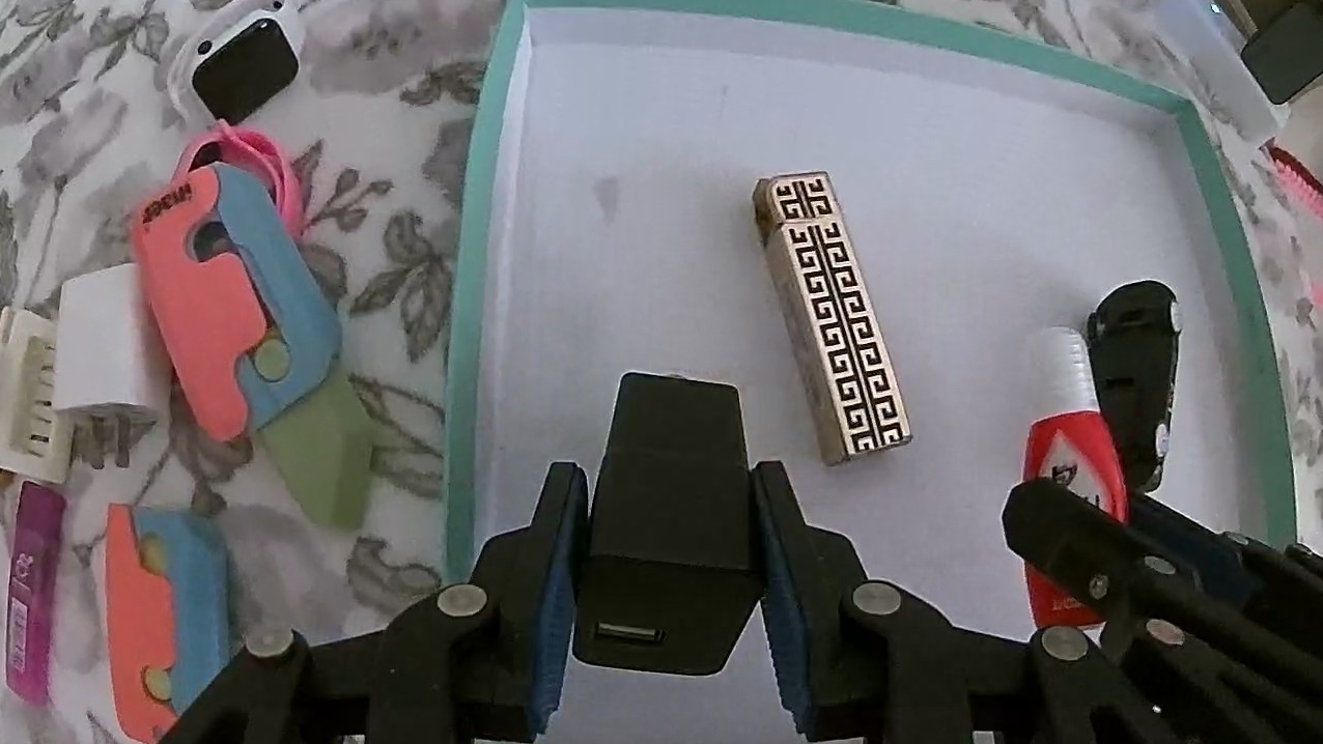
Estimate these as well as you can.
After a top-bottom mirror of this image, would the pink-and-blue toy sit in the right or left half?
left

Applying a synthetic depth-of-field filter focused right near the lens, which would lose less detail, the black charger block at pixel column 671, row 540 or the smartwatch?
the black charger block

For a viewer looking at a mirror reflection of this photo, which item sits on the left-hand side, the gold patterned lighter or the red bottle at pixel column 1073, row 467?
the red bottle

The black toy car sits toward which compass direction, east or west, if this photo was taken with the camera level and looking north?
east

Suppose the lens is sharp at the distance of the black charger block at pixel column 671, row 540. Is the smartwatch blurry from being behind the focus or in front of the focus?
behind the focus

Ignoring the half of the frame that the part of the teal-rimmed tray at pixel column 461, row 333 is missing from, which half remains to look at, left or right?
left

